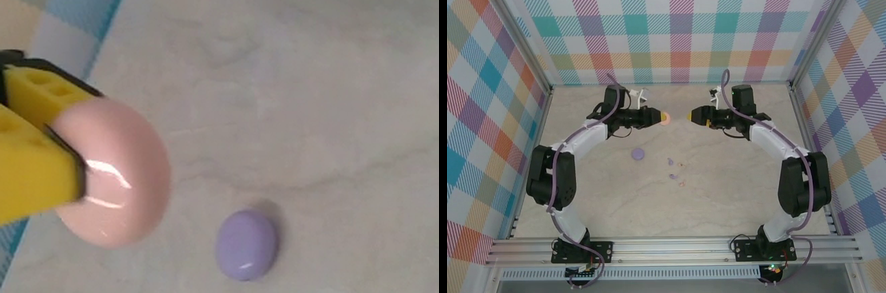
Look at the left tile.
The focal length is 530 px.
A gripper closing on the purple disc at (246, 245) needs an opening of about 47 mm.
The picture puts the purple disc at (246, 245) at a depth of 355 mm.
